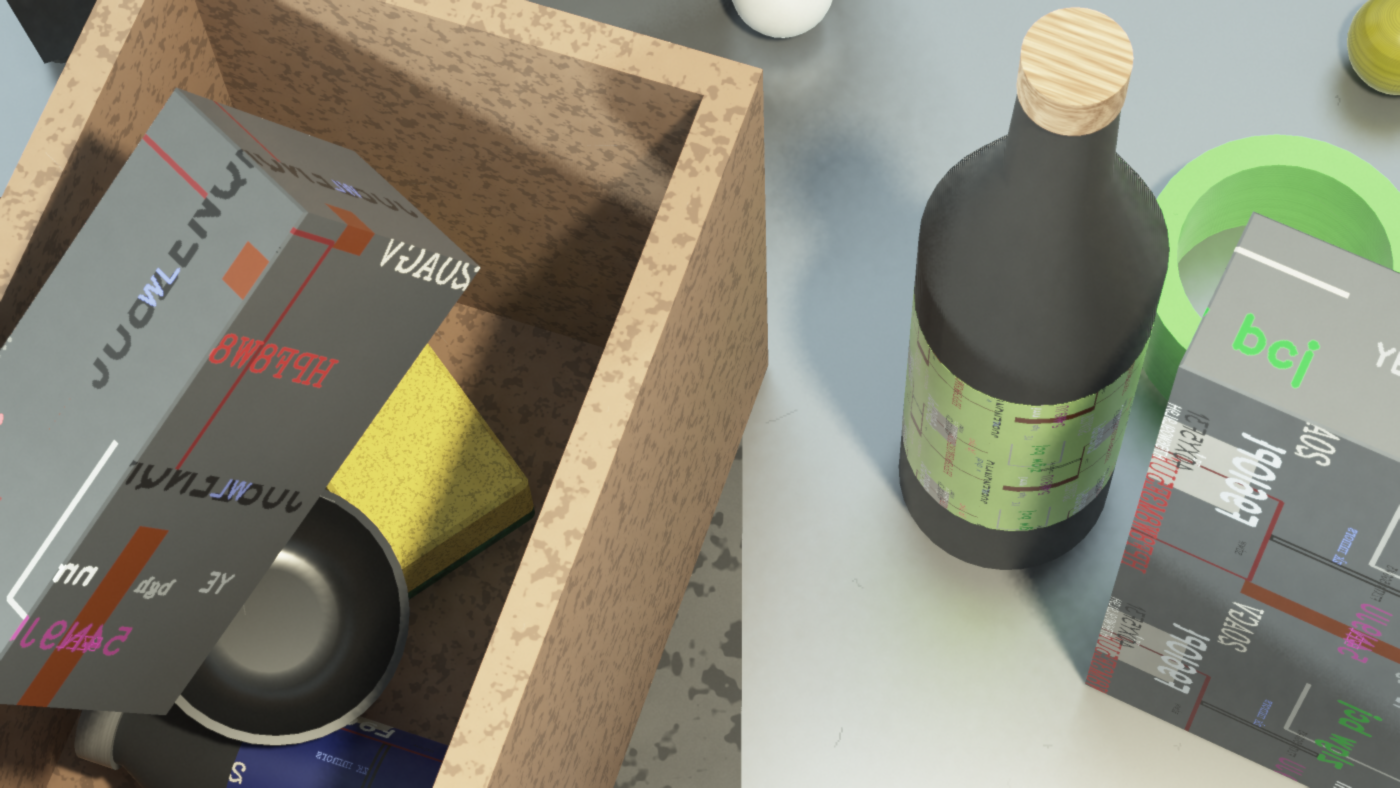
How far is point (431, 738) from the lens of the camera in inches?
40.89

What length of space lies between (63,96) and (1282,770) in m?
0.47

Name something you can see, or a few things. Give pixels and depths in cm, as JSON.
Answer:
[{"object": "bottle", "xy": [1032, 311], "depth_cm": 87.8}]

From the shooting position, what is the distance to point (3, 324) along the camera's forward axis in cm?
87.6

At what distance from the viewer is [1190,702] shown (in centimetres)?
100.8

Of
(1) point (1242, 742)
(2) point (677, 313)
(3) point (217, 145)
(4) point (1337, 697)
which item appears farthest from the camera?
(1) point (1242, 742)

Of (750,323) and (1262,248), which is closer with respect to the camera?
(1262,248)

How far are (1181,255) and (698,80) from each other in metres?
0.28

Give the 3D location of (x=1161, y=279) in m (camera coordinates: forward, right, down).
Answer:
(0.896, 0.139, -0.034)

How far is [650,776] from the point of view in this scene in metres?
1.03

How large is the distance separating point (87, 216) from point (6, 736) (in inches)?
7.27

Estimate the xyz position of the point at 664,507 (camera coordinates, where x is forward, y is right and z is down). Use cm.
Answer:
(95.9, -1.1, 3.6)

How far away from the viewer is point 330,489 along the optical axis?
104.3cm

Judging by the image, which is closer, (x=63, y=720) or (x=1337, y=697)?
(x=1337, y=697)

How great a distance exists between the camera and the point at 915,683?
1.04m

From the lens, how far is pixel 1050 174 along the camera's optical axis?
83.1cm

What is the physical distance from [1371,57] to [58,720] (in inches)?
20.93

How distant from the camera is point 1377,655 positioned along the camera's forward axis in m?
0.90
